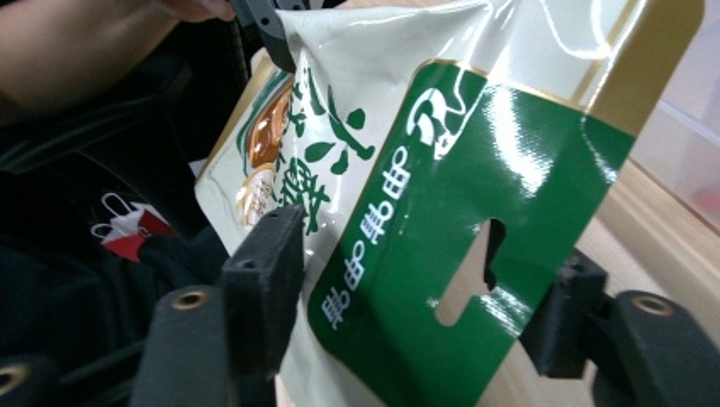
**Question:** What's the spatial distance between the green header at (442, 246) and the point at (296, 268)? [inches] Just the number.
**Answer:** 1.4

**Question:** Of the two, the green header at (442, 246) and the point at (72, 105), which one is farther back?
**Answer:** point at (72, 105)

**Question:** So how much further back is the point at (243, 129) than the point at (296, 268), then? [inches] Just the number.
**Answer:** 3.1

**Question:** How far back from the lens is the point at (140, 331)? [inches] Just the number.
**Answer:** 10.2

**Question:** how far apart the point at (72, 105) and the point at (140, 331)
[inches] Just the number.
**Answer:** 9.7

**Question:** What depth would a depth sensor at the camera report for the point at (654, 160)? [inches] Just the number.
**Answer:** 6.2

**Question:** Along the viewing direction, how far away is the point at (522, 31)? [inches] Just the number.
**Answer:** 2.6

